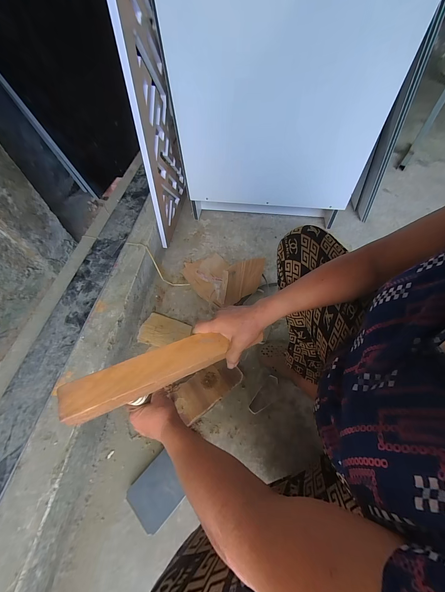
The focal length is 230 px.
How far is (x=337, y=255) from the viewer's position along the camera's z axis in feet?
1.379

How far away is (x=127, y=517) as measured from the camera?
50.8 centimetres

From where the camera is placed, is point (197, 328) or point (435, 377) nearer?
point (435, 377)

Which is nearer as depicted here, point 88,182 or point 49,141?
point 49,141

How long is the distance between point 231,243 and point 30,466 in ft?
2.703

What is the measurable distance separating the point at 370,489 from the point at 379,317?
0.154 metres

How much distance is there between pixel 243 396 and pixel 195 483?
0.368 meters

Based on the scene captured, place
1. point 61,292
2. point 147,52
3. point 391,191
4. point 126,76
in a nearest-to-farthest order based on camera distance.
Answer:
1. point 126,76
2. point 147,52
3. point 61,292
4. point 391,191

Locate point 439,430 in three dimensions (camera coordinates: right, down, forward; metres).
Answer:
(0.134, 0.082, 0.133)

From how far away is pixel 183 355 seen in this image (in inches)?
14.97

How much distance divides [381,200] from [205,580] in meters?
1.371

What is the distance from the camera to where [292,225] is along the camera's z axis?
1000mm

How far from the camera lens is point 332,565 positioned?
131 millimetres

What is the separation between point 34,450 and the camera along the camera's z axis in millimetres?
473

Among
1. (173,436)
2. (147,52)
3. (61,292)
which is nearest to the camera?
(173,436)

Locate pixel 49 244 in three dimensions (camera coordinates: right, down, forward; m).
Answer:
(-0.673, -0.204, 0.970)

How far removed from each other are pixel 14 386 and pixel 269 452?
58.6 centimetres

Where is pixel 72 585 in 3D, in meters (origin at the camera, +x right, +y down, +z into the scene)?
(-0.276, 0.541, 0.457)

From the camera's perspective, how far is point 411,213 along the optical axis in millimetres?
988

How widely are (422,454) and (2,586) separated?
0.625m

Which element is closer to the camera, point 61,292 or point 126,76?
point 126,76

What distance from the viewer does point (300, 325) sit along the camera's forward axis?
0.475m

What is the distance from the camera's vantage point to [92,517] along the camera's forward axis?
0.508 metres
